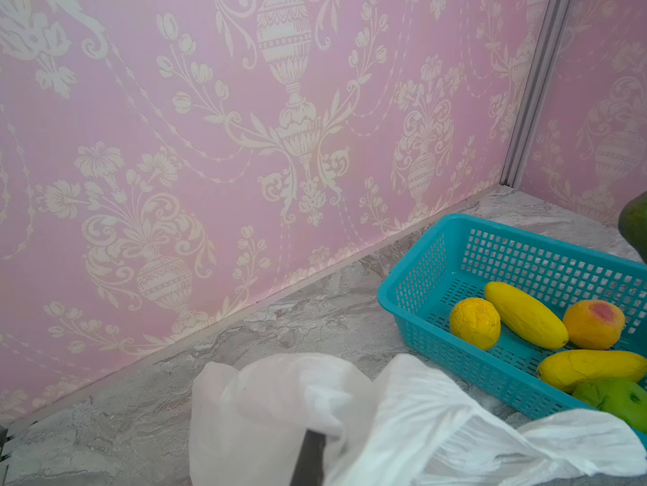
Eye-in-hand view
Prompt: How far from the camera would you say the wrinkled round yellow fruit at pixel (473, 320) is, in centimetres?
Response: 45.0 cm

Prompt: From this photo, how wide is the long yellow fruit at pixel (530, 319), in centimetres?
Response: 5.8 cm

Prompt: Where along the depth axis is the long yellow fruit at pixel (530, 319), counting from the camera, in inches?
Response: 18.0 in

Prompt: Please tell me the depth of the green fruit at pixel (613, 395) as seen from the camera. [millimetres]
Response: 336 mm

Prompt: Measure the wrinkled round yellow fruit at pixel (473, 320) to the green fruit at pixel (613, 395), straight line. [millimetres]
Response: 163 mm

